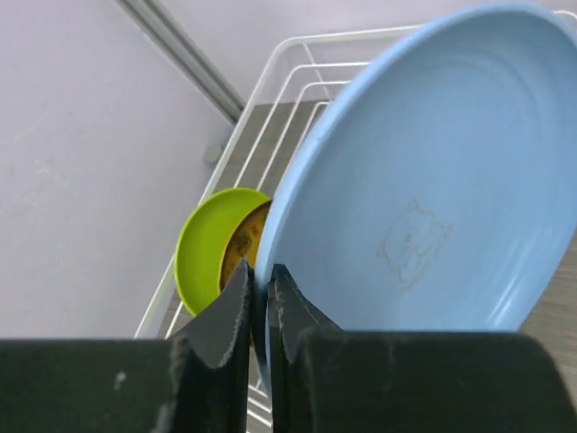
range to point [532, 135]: 0.203 m
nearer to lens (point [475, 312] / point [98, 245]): point [475, 312]
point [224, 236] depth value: 0.429 m
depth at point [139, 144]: 0.521 m
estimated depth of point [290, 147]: 0.566 m
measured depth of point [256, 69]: 0.574 m
